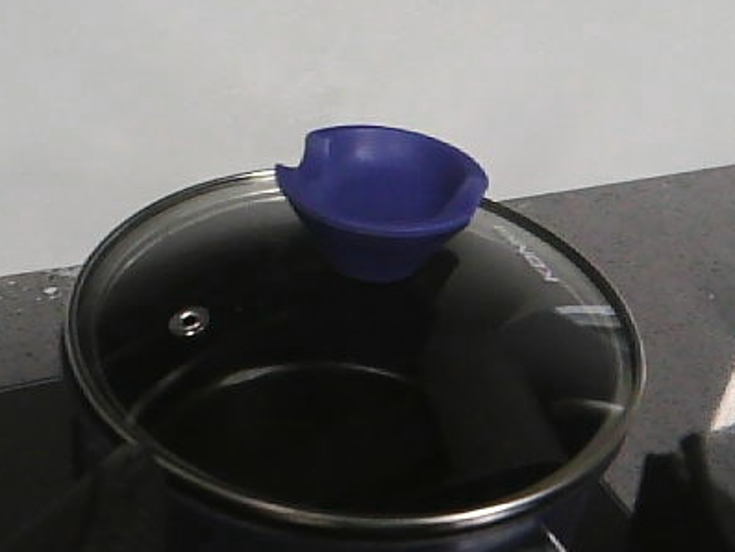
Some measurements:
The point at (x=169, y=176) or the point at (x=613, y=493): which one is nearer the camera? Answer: the point at (x=613, y=493)
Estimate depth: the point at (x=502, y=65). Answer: 22.8 inches
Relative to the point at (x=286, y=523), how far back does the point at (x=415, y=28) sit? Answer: 13.0 inches
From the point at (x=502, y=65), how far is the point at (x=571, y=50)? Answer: 2.1 inches
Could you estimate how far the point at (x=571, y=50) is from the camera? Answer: 23.5 inches
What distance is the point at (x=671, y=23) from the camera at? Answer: 24.4 inches
